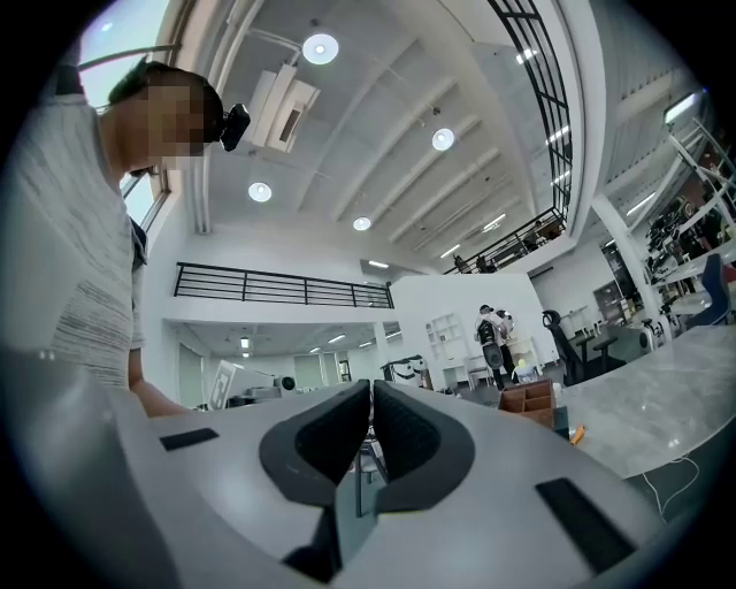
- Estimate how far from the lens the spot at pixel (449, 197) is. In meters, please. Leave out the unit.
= 5.34
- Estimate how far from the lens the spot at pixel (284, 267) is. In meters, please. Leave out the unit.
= 4.13
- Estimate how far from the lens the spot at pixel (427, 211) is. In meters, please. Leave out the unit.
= 5.77
